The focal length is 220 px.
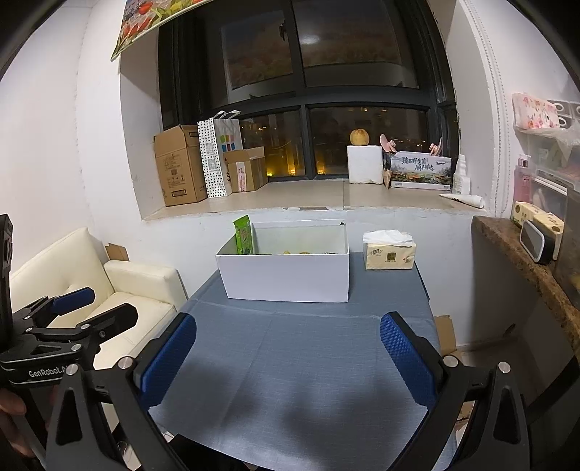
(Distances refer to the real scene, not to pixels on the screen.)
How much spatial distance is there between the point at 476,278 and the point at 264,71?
1.486m

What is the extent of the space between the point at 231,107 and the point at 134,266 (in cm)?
105.0

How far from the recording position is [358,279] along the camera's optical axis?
533 mm

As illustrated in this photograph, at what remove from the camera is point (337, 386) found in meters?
0.288

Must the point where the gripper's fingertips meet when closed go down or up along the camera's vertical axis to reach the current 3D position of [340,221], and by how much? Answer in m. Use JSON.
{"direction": "up", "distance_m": 0.114}

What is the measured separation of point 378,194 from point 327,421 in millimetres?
759

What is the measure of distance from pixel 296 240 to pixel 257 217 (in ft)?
0.618

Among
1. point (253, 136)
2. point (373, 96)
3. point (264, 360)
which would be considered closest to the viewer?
point (264, 360)

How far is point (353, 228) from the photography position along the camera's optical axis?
0.684m

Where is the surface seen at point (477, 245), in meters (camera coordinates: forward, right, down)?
(0.575, 0.682, -0.020)

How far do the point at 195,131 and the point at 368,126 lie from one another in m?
0.878

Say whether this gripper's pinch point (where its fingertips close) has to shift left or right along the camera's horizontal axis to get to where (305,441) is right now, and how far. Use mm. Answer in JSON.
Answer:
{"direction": "right", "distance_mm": 24}

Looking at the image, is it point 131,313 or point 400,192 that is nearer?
point 131,313

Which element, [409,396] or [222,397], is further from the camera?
[222,397]

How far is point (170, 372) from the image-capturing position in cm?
7.7

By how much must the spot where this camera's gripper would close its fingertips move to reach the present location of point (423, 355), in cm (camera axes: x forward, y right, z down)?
(-5.9, 5.5, 0.6)

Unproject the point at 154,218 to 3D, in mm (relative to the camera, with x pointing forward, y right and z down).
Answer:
(893, -605, -147)

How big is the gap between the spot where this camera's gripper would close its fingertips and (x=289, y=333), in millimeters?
301

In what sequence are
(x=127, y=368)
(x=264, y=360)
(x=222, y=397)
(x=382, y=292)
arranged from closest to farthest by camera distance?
(x=127, y=368) < (x=222, y=397) < (x=264, y=360) < (x=382, y=292)

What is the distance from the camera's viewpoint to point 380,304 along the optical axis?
44.0cm

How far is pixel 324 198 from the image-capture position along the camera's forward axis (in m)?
0.779

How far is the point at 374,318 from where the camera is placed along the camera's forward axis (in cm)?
40.5

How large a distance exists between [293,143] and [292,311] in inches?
38.64

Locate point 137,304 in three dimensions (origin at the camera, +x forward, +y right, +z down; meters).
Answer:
(0.929, -0.754, 0.276)

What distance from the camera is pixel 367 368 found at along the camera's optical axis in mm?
307

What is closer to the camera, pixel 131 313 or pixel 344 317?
pixel 131 313

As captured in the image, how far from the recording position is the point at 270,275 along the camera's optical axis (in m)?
0.464
